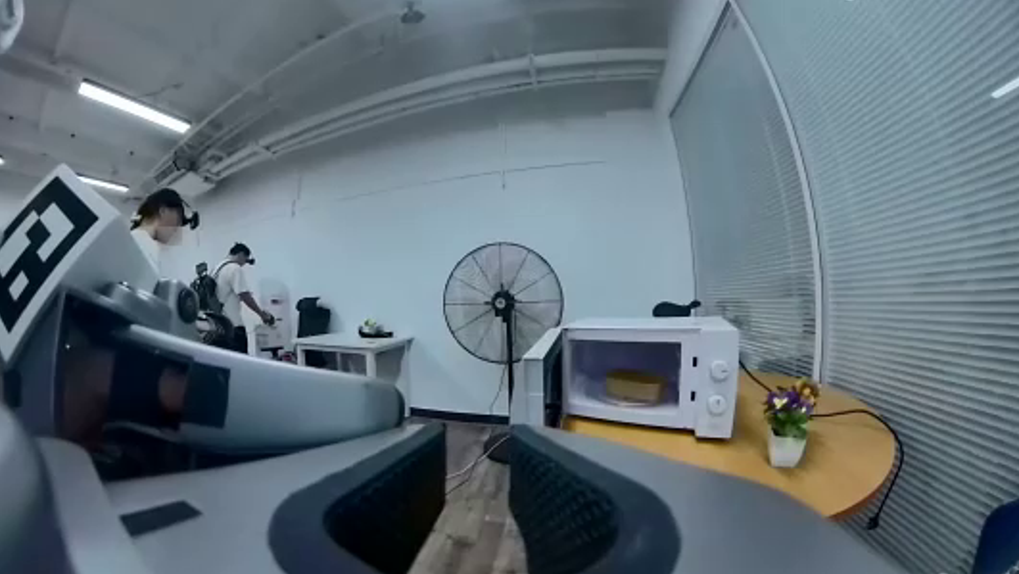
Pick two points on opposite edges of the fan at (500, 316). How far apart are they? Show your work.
True size ≈ 75.4 cm
Edges: (465, 349), (551, 270)
Size in the image = √((551 − 465)² + (349 − 270)²) = 117 px
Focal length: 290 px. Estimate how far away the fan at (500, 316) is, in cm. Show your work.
Depth = focal length × true size / size in the image = 290 × 75.4 / 117 = 186.9 cm
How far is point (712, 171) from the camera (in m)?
1.360
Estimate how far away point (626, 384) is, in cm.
68.5
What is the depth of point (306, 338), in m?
2.198
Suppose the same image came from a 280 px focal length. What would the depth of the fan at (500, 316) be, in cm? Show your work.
Depth = focal length × true size / size in the image = 280 × 75.4 / 117 = 180.4 cm
